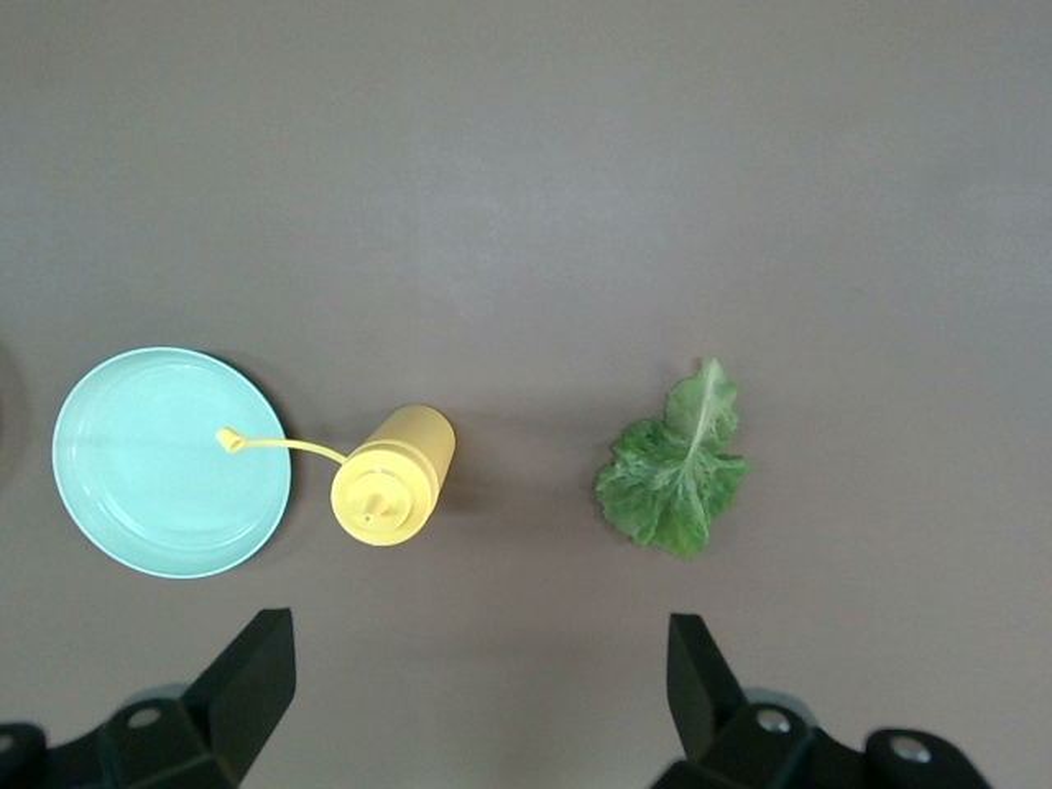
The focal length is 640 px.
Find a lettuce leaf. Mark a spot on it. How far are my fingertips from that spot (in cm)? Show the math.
Where the fingertips would meet: at (488, 628), depth ≈ 16.4 cm
Lettuce leaf: at (669, 480), depth ≈ 53.3 cm
Forward = object depth - fingertip depth = 53.3 - 16.4 = 36.9 cm
Right of the fingertips ≈ 12.8 cm
Down from the fingertips ≈ 1.0 cm
Straight-line distance = √(forward² + right² + down²) = √(36.9² + 12.8² + 1.0²) = 39.1 cm
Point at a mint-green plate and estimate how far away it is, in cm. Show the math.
Pixel: (176, 508)
Edge pixels: (53, 462), (288, 462)
Size in the image = 288 - 53 = 235 px
True size ≈ 19.5 cm
Distance = focal length · true size / size in the image = 640 · 19.5 / 235 = 53.1 cm
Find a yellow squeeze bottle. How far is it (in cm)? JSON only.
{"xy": [388, 480], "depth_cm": 38.2}
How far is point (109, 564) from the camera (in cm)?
56.5
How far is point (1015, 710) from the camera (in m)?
0.583
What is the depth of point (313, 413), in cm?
54.4
